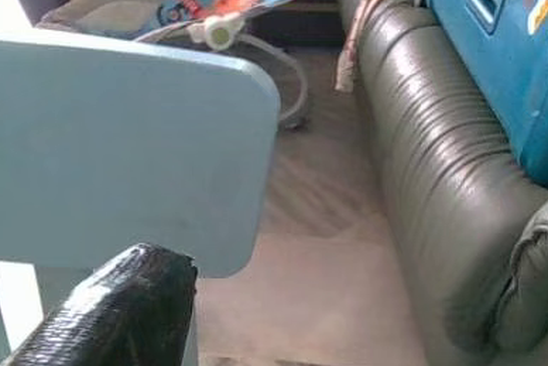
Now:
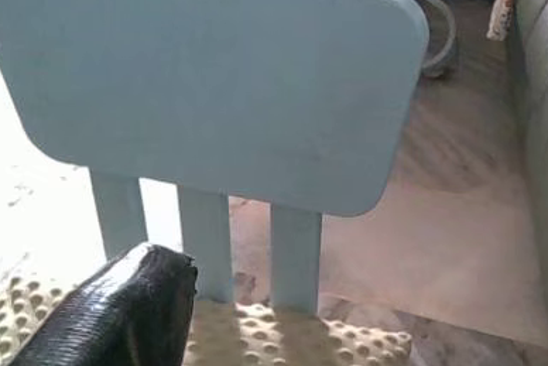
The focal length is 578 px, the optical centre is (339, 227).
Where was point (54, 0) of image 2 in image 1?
out of view
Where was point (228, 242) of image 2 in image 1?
hidden
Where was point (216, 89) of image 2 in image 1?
[72, 166]
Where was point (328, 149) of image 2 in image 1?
[194, 215]
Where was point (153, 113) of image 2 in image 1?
[2, 195]
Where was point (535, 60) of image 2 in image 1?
[382, 109]
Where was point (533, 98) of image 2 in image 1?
[384, 144]
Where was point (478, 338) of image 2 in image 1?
out of view
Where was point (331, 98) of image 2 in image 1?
[192, 166]
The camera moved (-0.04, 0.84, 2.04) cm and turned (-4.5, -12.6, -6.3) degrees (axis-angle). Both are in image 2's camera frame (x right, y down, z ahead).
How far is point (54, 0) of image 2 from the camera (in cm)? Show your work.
Same point in image 1: out of view, so can't triangulate
Depth by eye ~ 45.5 cm
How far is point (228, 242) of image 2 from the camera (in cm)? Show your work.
Same point in image 1: hidden, so can't triangulate
Depth by eye ~ 57.2 cm
